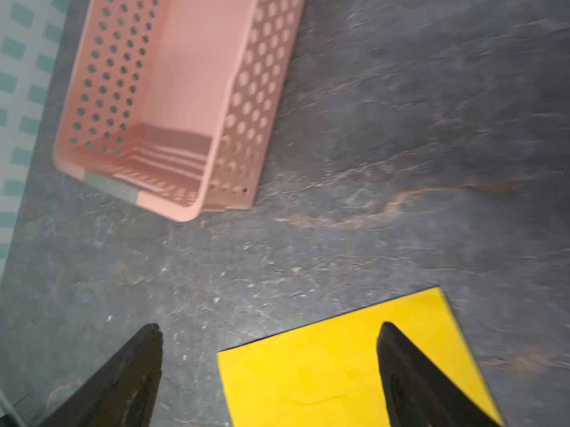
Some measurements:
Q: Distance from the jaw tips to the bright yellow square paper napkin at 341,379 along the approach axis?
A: ~5.9 centimetres
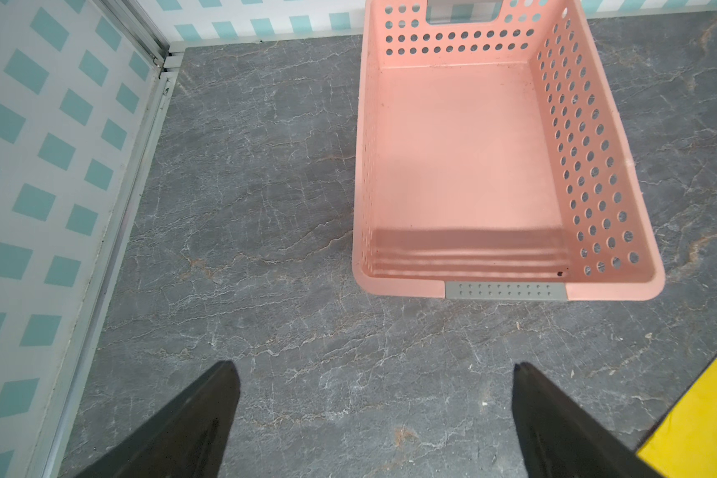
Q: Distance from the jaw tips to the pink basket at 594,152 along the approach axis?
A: ~17.9 centimetres
